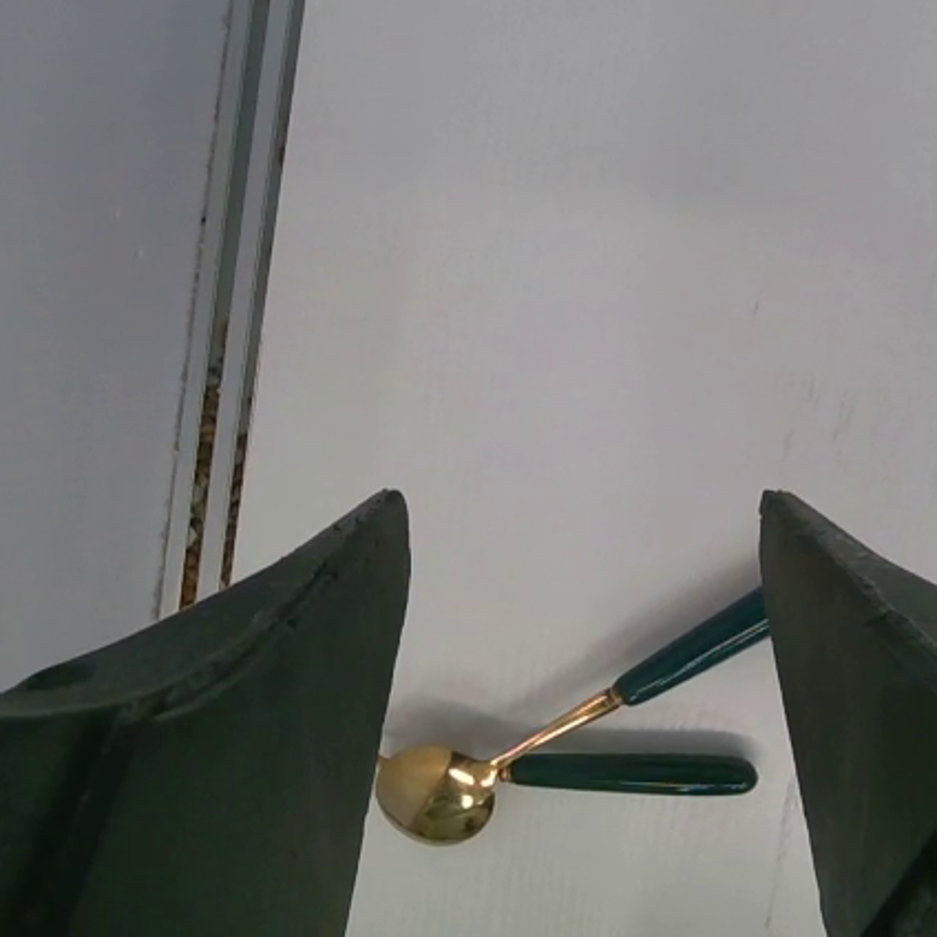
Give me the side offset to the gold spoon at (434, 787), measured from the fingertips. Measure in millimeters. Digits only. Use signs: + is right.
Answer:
-55
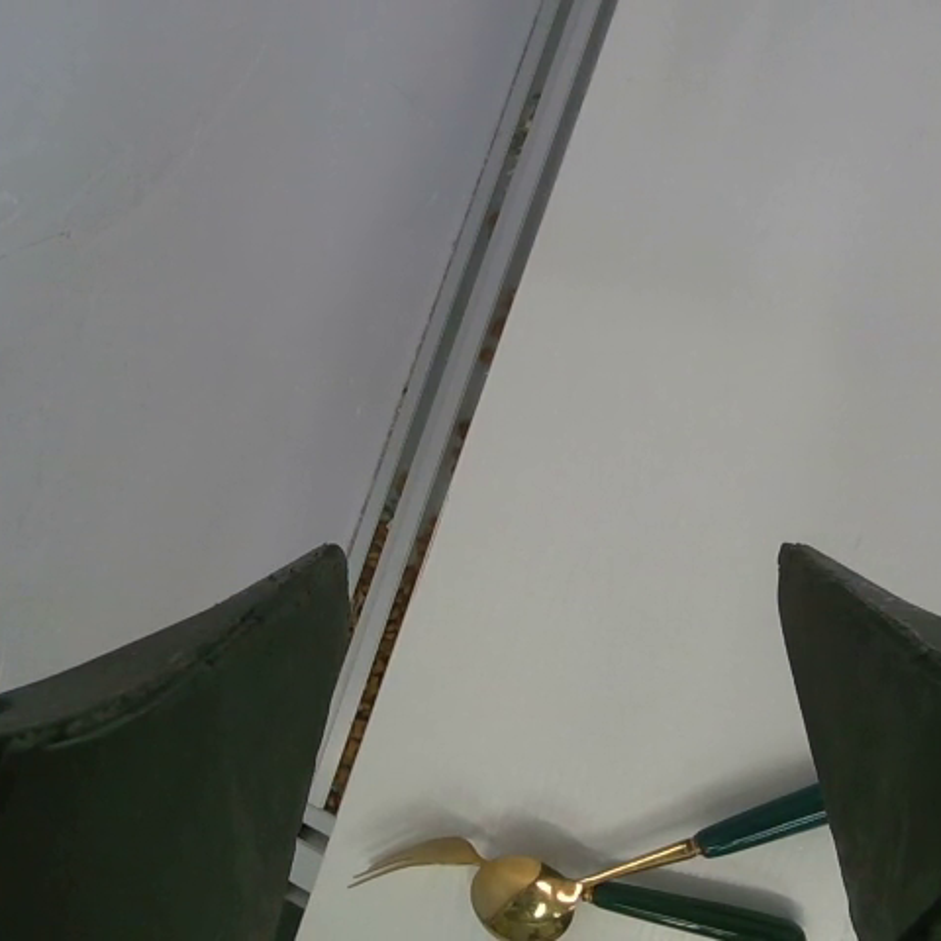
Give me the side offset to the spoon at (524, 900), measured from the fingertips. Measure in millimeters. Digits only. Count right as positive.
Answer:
-18
